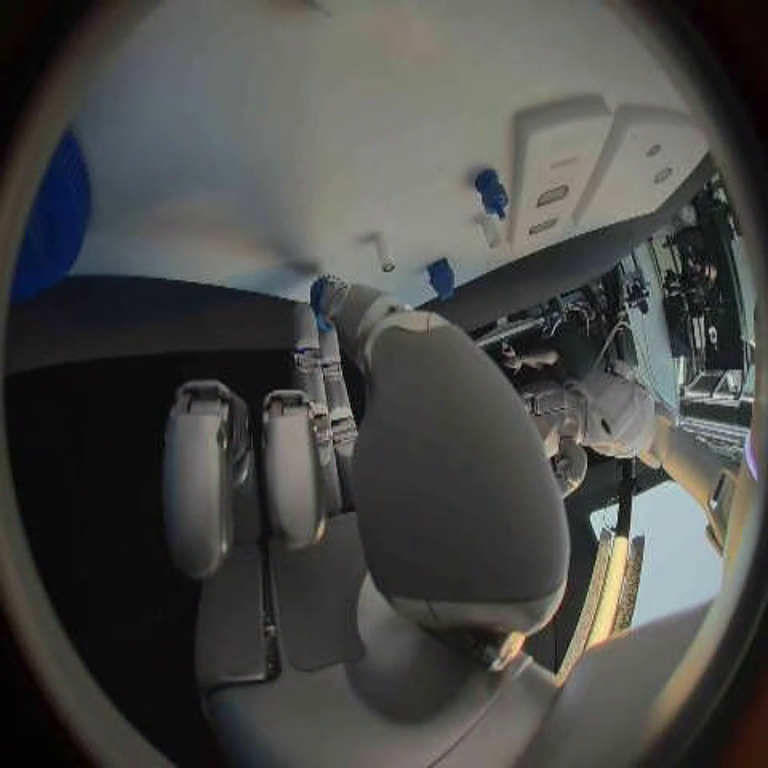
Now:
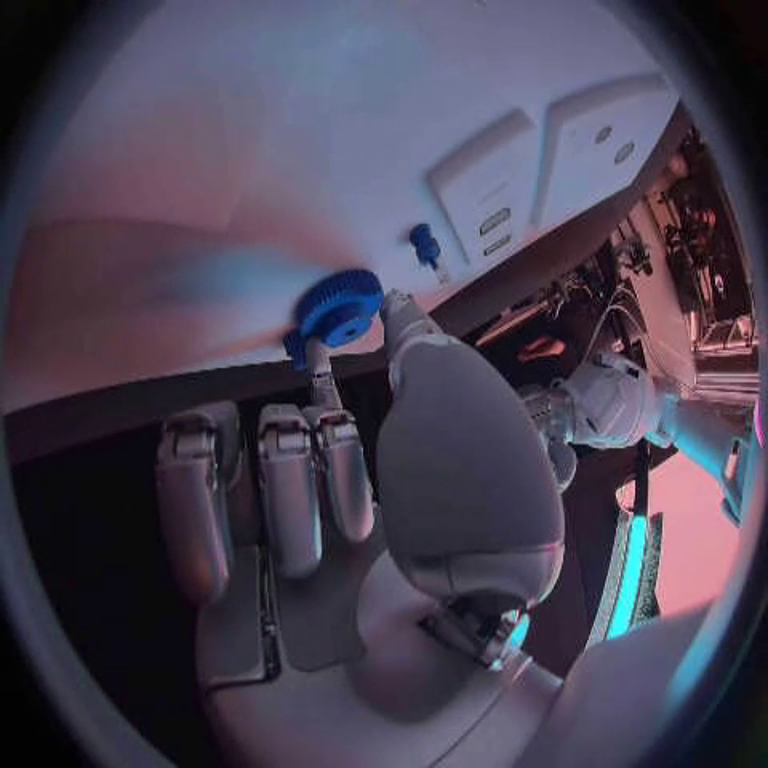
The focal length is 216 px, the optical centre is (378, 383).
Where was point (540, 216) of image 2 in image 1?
[583, 211]
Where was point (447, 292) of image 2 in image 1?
[478, 269]
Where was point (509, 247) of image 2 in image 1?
[550, 233]
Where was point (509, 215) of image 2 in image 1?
[565, 195]
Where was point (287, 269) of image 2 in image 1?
[349, 159]
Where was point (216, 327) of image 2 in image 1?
[238, 215]
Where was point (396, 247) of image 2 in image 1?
[460, 187]
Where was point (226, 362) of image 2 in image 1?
[234, 280]
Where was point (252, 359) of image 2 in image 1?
[265, 286]
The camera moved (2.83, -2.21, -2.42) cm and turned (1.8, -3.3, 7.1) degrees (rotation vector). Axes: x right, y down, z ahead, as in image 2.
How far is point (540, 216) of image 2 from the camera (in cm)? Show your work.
Same point in image 1: (583, 211)
Lens distortion: too large to triangulate
Depth by eye ≈ 12.5 cm
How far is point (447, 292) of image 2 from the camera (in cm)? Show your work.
Same point in image 1: (478, 269)
Lens distortion: too large to triangulate
Depth by eye ≈ 22.1 cm
